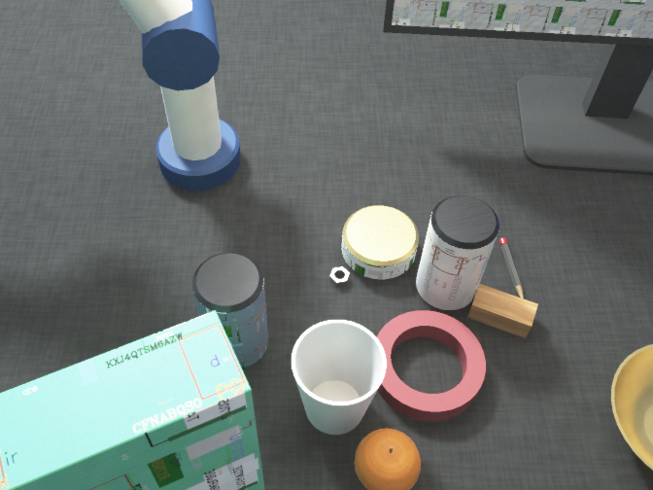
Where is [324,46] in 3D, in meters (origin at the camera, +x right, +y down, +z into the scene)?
(-0.004, -0.291, 1.039)

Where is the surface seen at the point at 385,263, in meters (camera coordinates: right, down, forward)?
(0.063, 0.021, 0.772)

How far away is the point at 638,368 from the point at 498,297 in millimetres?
149

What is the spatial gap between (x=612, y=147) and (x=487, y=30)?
0.228 metres

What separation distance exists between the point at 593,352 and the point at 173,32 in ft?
1.763

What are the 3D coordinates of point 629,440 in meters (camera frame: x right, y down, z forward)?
(0.272, 0.176, 0.652)

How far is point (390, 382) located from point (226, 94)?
482 mm

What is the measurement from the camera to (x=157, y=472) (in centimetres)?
43.9

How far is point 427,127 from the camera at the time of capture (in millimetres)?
943

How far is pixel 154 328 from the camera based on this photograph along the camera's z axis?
0.754 meters

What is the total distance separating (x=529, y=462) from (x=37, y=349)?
0.508 metres

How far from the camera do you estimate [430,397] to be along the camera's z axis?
2.268 feet

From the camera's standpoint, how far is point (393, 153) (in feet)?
3.002

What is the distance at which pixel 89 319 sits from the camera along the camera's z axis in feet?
2.485

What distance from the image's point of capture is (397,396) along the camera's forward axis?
0.691 meters

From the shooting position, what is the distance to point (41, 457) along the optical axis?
0.381 meters

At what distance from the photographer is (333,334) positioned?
66.4 cm
